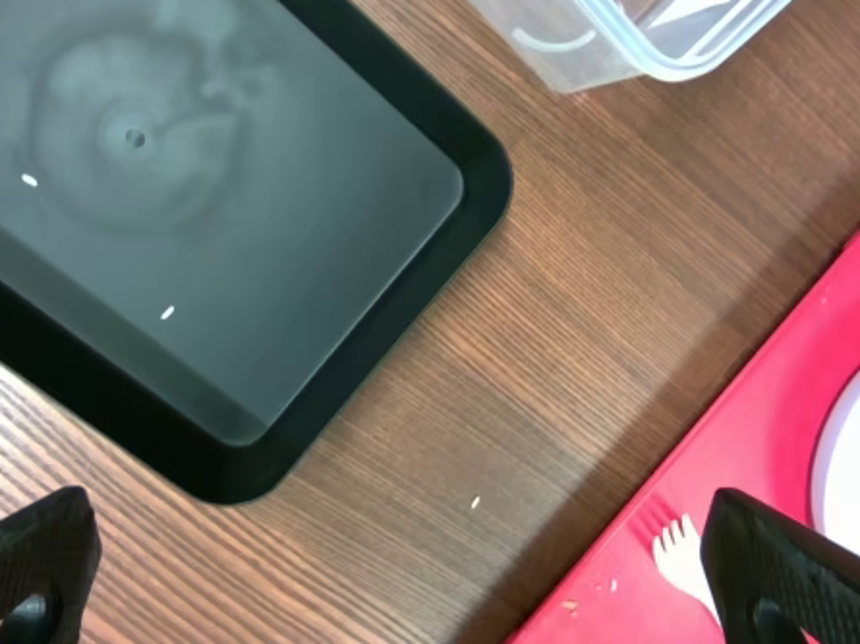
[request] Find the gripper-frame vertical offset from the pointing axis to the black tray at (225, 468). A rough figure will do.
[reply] Down 12 cm.
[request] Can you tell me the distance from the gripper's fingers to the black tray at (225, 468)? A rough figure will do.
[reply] Roughly 20 cm.
